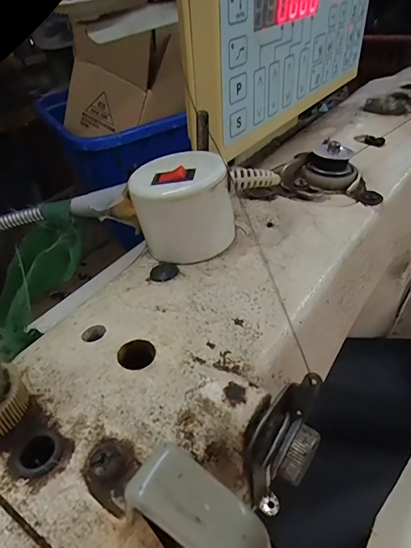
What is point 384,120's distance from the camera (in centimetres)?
25.9

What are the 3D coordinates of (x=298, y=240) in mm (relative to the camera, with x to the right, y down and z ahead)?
(38, -14, 159)

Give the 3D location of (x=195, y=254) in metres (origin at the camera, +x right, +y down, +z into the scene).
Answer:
(-0.004, -0.007, 0.146)

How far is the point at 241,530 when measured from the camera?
0.206 feet

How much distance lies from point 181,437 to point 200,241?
7.0 centimetres

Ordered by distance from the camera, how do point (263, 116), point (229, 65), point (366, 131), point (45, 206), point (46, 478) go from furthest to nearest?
point (366, 131) > point (263, 116) > point (229, 65) > point (45, 206) > point (46, 478)

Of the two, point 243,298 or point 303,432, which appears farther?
point 243,298

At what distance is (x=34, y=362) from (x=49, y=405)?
0.020 metres

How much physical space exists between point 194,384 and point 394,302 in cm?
28.3

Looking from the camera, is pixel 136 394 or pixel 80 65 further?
pixel 80 65

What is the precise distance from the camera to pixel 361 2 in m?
0.274

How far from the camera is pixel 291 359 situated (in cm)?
13.1

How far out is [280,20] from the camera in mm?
201

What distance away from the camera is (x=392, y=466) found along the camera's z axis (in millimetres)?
276

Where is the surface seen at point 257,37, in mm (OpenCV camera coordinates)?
(25, -115, 188)

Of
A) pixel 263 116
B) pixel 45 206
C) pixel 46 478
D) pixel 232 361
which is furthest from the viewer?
pixel 263 116

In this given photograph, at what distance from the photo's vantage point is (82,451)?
0.303 ft

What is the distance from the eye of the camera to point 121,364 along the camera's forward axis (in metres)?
0.112

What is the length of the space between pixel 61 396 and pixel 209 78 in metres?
0.146

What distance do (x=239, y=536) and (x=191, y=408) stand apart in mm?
43

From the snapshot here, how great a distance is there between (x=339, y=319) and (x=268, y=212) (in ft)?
0.180

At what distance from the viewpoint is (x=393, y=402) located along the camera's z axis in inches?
12.24

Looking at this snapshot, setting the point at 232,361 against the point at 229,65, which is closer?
the point at 232,361
